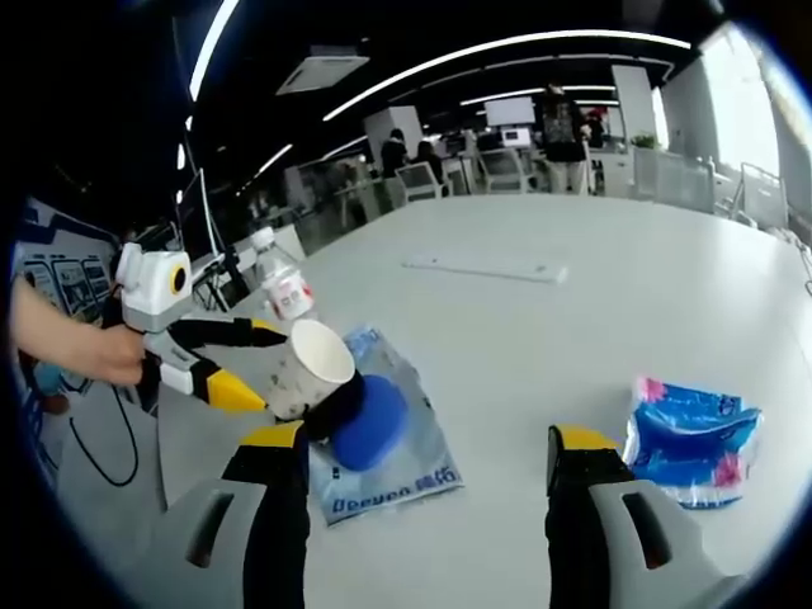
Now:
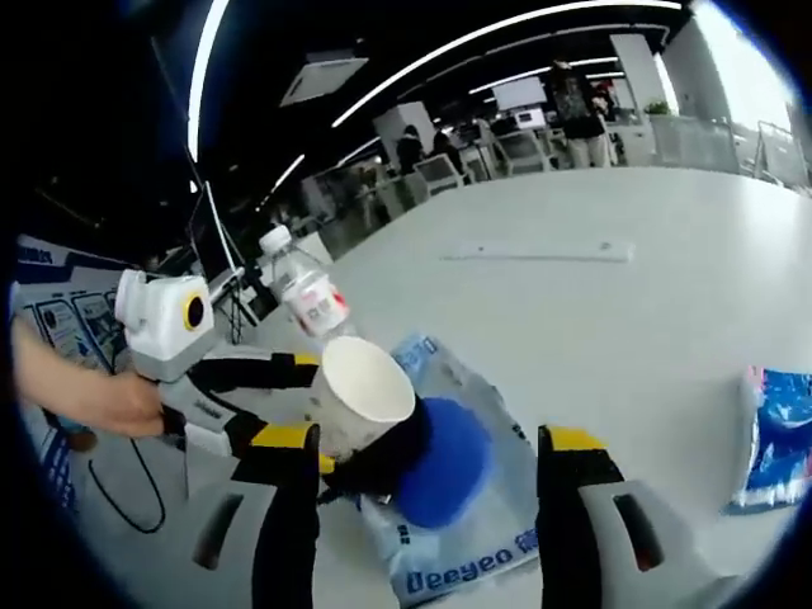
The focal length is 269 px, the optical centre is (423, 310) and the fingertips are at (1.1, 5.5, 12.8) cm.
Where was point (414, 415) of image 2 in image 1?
[353, 381]
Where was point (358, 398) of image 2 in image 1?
[314, 364]
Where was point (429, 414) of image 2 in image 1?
[366, 387]
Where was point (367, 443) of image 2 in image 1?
[317, 401]
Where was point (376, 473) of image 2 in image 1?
[319, 423]
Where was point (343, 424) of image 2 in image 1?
[301, 382]
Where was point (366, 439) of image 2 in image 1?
[316, 397]
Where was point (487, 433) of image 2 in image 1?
[406, 404]
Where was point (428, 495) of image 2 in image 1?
[356, 446]
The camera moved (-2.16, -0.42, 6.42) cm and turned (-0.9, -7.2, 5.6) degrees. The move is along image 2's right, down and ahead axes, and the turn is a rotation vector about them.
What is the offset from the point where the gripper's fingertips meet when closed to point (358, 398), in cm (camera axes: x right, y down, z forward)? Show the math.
Match in image 1: (314, 364)
Lens distortion: small
Corrected for the turn = (314, 364) rotated by (0.9, 7.2, -5.6) degrees = (357, 366)
Disparity in y = 366 - 398 = -32 px
Pixels from centre = 366 - 310 = 56 px
Depth = (focal length * move down - pixels from centre * move ahead) / disparity = (269 * (-0.42) - 56 * 6.42) / (-32) = (-112.98 - 359.52) / (-32) = -472.5 / (-32) = 14.8 cm
Right of the camera: about -3.8 cm
Down from the camera: about 5.2 cm
Offset = (right, down, depth) - fingertips = (-3.8, 5.2, 14.8) - (1.1, 5.5, 12.8) = (-4.9, -0.3, 2.0) cm
Between the fingers? no
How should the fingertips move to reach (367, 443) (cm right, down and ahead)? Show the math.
Match in image 1: (317, 401)
Lens distortion: small
Corrected for the turn = (317, 401) rotated by (0.9, 7.2, -5.6) degrees = (363, 401)
Disparity in y = 401 - 443 = -42 px
Pixels from centre = 401 - 310 = 91 px
Depth = (focal length * move down - pixels from centre * move ahead) / disparity = (269 * (-0.42) - 91 * 6.42) / (-42) = (-112.98 - 584.22) / (-42) = -697.2 / (-42) = 16.6 cm
Right of the camera: about -3.9 cm
Down from the camera: about 9.2 cm
Offset = (right, down, depth) - fingertips = (-3.9, 9.2, 16.6) - (1.1, 5.5, 12.8) = (-5.0, 3.7, 3.8) cm
Between the fingers? no
